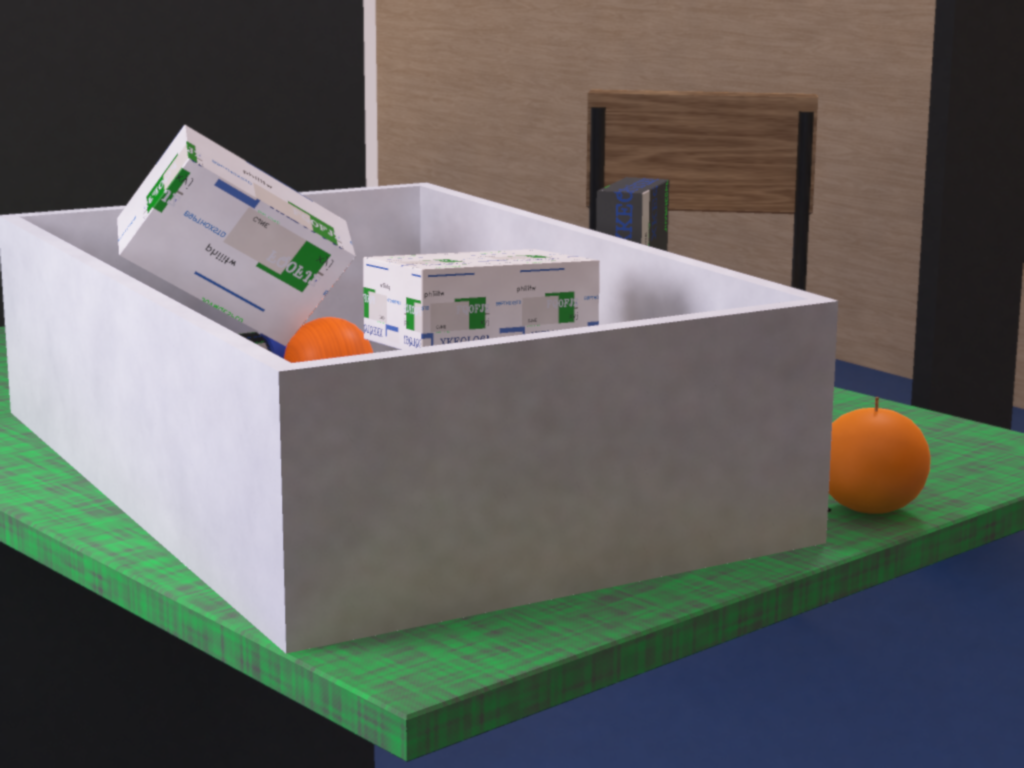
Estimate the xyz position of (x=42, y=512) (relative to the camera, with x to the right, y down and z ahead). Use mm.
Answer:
(-336, 92, 1333)

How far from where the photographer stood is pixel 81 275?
1.357 m

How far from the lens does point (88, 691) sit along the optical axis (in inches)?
81.19

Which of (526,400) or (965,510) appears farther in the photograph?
(965,510)

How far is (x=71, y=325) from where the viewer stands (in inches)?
54.96

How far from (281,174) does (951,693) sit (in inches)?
56.03

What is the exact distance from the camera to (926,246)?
3.377 metres

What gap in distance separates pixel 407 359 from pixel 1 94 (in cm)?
93.7

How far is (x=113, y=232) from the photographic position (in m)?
1.586

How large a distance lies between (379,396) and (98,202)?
3.166ft

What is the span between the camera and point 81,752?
207.1cm

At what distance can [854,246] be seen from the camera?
488.2 cm

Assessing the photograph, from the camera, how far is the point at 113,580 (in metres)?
1.230

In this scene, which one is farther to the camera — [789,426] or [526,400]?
[789,426]

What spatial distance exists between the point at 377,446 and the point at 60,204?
951mm

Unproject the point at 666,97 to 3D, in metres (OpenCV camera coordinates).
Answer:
(0.283, -0.525, 3.411)

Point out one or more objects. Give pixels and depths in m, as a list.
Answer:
- box [476, 296]: 1.279 m

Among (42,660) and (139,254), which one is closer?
(139,254)
